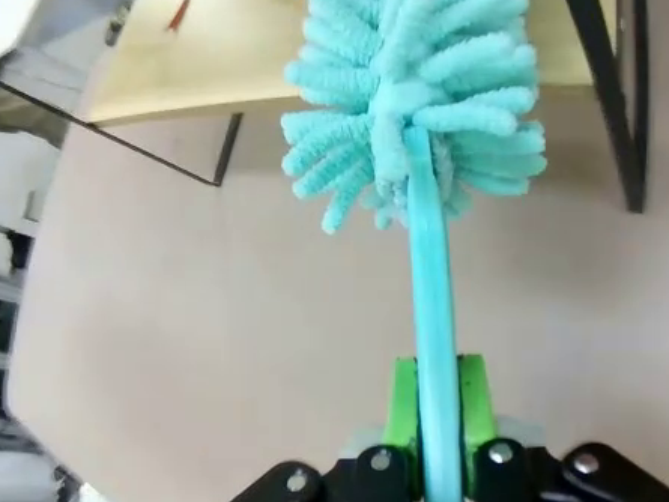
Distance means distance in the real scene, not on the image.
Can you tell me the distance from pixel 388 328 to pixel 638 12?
0.300 meters

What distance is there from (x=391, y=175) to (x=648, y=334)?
0.240 meters

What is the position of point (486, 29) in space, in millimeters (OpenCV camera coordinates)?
(43, -63, 144)

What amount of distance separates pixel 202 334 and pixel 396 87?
0.400 metres

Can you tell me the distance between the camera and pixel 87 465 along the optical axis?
1.832 feet

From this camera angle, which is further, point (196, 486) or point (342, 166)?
point (196, 486)

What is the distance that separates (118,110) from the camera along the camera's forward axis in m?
0.371

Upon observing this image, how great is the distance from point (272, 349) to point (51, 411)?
383 millimetres

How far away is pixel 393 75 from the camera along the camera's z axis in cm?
14.0

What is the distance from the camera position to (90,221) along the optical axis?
2.156 feet

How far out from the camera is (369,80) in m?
0.146

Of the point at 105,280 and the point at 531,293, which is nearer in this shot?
the point at 531,293

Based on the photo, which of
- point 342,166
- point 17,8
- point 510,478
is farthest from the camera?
point 17,8

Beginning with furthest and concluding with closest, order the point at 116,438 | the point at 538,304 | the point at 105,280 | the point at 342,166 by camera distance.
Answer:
the point at 105,280, the point at 116,438, the point at 538,304, the point at 342,166

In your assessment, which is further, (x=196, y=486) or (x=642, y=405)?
(x=196, y=486)

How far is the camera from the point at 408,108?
0.453 feet

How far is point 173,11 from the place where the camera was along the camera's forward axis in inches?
14.31

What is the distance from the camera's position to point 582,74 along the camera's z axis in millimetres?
195

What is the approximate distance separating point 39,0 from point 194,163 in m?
1.023

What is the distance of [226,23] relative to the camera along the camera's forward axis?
322 millimetres

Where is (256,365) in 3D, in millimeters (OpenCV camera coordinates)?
(-66, 96, 450)

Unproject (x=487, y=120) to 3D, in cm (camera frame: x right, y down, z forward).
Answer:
(3.9, -3.3, 13.3)

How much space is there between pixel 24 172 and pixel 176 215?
103.91 inches
